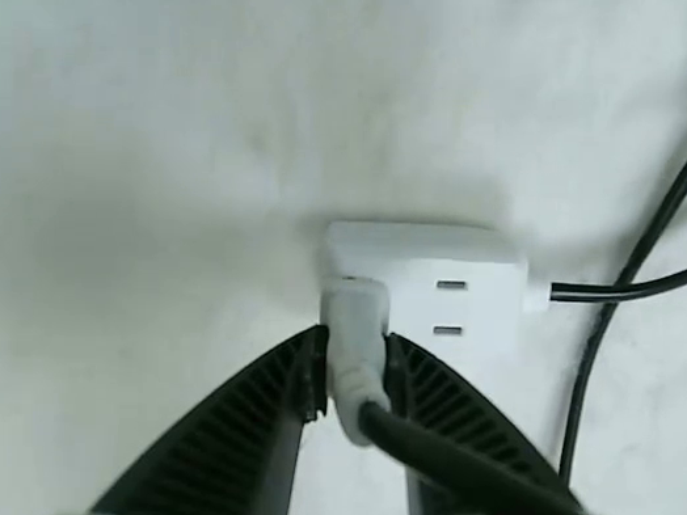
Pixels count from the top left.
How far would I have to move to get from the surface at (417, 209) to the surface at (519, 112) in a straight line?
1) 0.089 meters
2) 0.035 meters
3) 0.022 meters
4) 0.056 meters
2
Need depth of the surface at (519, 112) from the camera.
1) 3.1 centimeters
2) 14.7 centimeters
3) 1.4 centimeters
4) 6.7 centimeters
2
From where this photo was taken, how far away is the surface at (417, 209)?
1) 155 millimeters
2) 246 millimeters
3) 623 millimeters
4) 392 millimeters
1
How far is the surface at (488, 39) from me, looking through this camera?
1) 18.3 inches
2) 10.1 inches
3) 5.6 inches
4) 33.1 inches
3
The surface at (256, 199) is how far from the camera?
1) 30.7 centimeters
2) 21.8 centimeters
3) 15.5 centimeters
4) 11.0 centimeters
3
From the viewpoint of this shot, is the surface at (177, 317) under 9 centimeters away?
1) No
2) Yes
1
